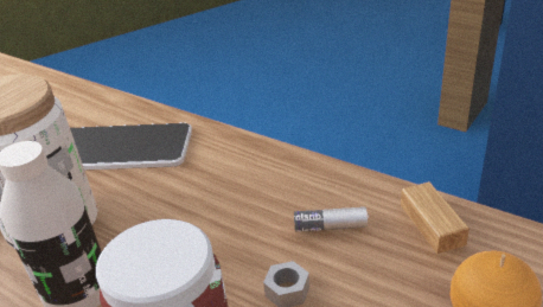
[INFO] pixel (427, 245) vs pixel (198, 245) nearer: pixel (198, 245)
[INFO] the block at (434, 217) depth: 499 mm
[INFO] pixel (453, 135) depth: 2113 mm
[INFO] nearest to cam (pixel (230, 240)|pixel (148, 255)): pixel (148, 255)
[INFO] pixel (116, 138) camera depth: 668 mm
